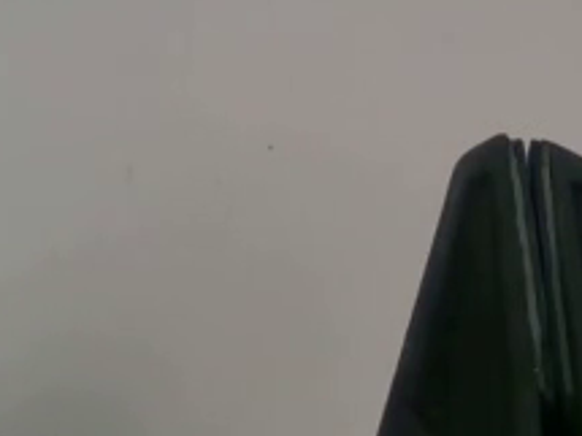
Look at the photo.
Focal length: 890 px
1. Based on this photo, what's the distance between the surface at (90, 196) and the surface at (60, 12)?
The actual distance between the surface at (90, 196) and the surface at (60, 12) is close to 13.4 centimeters.
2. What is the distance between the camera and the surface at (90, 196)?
The surface at (90, 196) appears at a camera distance of 40.8 centimeters.
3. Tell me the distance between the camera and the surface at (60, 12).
The image puts the surface at (60, 12) at a depth of 49.3 centimeters.
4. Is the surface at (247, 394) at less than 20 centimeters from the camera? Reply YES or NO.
NO
